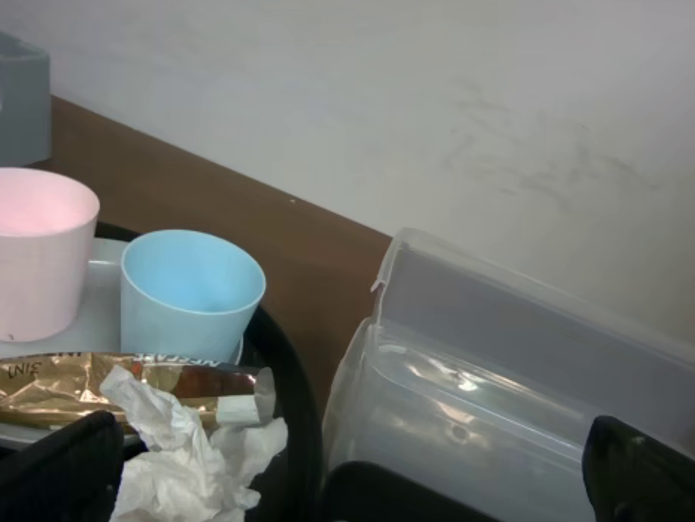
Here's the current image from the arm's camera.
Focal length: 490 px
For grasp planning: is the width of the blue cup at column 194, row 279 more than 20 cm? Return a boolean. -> False
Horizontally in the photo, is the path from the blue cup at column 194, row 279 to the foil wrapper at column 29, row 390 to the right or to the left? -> Left
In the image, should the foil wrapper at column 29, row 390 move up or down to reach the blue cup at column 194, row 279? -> Up
